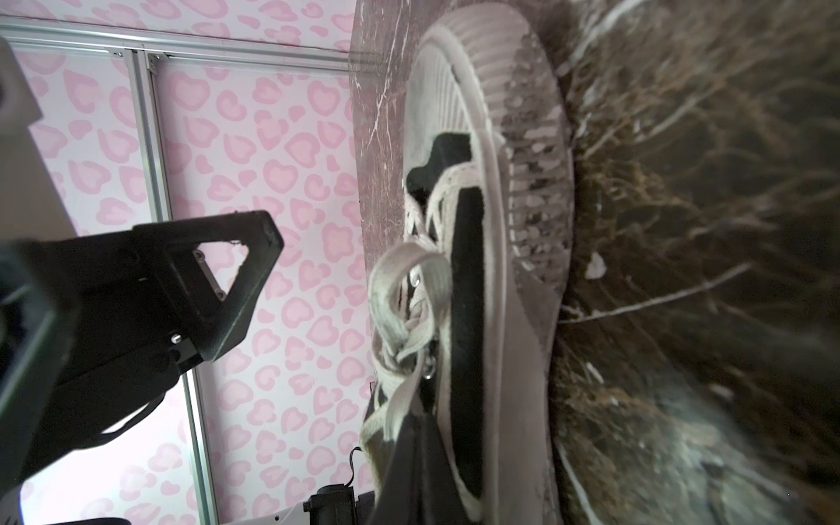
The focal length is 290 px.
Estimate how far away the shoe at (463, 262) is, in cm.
9.6
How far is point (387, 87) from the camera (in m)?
0.321
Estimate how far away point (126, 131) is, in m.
0.575
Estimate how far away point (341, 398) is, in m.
0.760
